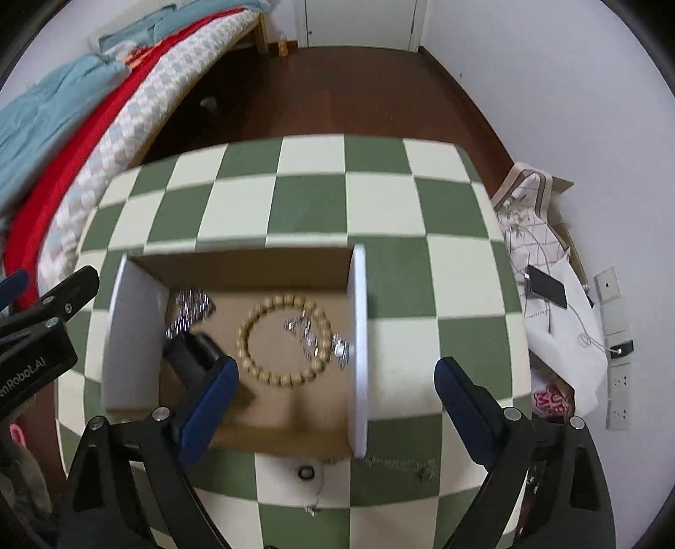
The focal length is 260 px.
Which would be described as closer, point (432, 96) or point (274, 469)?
point (274, 469)

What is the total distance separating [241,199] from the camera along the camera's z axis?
0.245m

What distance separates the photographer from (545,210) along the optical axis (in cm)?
53.1

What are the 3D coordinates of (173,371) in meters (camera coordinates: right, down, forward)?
(-0.141, 0.073, 0.184)

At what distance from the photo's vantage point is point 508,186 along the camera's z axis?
0.487 metres

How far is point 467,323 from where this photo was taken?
0.203 meters

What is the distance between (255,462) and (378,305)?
16.3 centimetres

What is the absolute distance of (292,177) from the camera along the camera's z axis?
0.255 metres

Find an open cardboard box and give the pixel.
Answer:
[359,338]

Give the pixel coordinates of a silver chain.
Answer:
(192, 308)

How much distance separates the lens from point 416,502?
15.0cm

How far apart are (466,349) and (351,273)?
0.394 ft

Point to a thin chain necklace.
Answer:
[401,463]

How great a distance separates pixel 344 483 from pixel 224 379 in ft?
0.469

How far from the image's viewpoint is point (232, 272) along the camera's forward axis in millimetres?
178

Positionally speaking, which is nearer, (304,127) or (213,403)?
(213,403)

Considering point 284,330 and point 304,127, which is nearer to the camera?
point 284,330

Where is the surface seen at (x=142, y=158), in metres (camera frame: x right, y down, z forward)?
(-0.439, -0.290, 0.413)

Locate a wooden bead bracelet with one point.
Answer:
(257, 368)

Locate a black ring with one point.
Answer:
(306, 472)

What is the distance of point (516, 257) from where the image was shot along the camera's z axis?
19.18 inches

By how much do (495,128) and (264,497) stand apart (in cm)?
134.8

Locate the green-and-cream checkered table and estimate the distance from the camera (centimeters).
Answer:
[312,199], 24.5 centimeters
